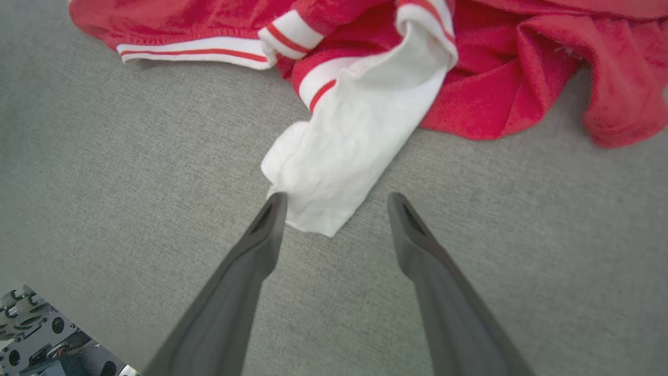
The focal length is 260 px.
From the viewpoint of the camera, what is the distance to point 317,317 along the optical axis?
0.477ft

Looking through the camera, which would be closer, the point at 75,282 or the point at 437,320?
the point at 437,320

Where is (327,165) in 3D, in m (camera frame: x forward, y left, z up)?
(0.118, 0.002, 0.009)

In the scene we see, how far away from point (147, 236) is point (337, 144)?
14.4cm

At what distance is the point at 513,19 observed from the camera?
0.129 metres

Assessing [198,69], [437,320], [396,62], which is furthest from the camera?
[198,69]

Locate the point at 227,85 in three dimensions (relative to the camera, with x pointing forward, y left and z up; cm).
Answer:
(16.8, 7.0, 6.6)

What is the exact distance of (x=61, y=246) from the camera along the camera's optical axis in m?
0.179

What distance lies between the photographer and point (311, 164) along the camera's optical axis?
0.383 feet

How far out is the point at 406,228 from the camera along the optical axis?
85mm

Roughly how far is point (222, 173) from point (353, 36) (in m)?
0.109

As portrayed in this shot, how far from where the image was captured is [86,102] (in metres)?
0.183

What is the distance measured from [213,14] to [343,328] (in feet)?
0.683

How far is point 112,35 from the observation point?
6.97 inches

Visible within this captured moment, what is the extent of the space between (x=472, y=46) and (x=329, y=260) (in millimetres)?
143

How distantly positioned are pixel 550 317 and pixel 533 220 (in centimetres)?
5.2

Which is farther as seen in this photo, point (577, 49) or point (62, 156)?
point (62, 156)

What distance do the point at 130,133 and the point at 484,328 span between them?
0.730 ft

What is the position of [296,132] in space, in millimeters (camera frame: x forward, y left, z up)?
(139, 20, 29)

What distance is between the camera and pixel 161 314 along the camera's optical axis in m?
0.162

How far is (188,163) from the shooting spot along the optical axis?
16.5 centimetres

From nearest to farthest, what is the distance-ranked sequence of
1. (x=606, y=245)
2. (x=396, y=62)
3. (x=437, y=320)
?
(x=437, y=320) < (x=396, y=62) < (x=606, y=245)

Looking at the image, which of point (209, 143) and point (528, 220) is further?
point (209, 143)
